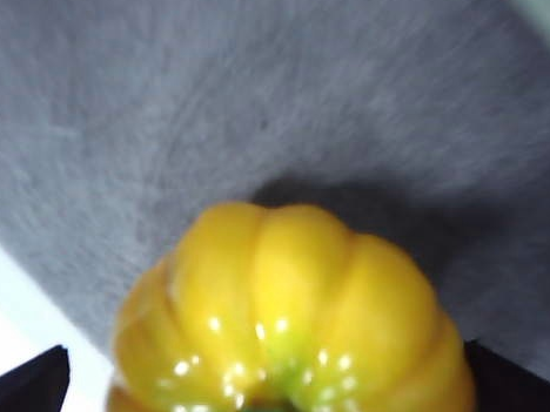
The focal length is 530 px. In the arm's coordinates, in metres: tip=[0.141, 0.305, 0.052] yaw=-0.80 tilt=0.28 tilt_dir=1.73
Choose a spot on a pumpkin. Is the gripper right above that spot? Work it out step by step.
Pumpkin: at (290, 355)
Going straight down, the gripper lands at: (268, 361)
Offset right in the picture ≈ 0.010 m
Offset up in the picture ≈ 0.014 m
Picture right, in the arm's axes = (cos(yaw), sin(yaw)) = (cos(-0.80), sin(-0.80)) = (0.697, -0.717)
Picture up, in the arm's axes = (-sin(yaw), cos(yaw)) = (0.717, 0.697)
Move = offset right · picture right + offset up · picture up = 0.010 · (0.697, -0.717) + 0.014 · (0.717, 0.697) = (0.017, 0.003) m
New position = tip + move = (0.141, 0.305) + (0.017, 0.003) = (0.158, 0.308) m
Length of the move = √(0.017² + 0.003²) = 0.017 m
Lined up (within 0.02 m)? 0.017 < 0.02, so yes
